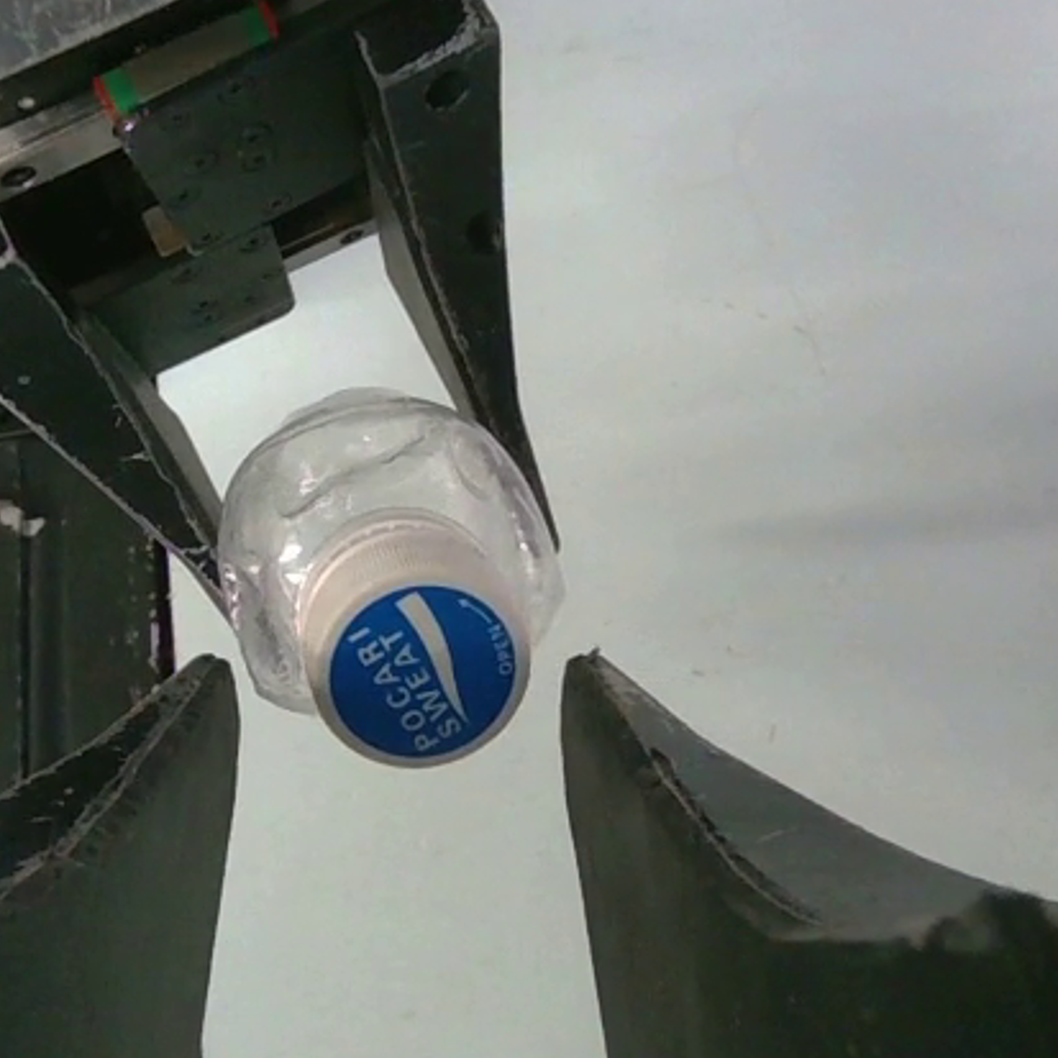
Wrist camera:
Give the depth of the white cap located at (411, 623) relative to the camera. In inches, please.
Somewhere near 5.6 in.

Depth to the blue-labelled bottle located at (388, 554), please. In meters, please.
The camera is 0.145 m from the blue-labelled bottle located at (388, 554).

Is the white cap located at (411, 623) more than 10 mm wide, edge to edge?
yes

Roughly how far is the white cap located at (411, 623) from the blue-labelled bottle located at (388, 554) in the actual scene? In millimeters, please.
Best guess: 10 mm.

